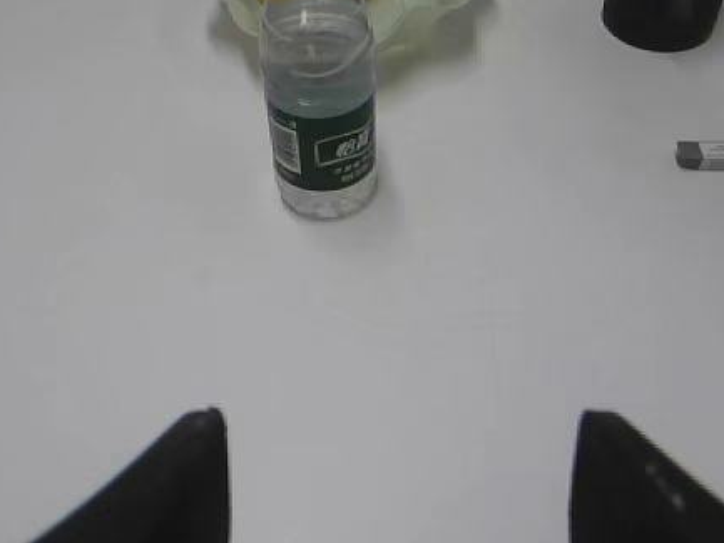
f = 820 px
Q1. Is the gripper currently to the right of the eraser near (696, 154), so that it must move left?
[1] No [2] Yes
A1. [1]

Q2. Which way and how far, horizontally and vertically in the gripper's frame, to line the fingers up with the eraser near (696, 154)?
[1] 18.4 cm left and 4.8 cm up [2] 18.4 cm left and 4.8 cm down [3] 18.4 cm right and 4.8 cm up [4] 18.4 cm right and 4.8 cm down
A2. [4]

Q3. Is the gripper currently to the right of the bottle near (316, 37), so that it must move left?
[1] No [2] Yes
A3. [2]

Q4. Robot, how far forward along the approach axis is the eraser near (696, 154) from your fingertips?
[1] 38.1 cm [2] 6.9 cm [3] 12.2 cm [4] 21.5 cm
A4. [1]

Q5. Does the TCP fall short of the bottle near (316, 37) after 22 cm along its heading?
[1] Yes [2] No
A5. [1]

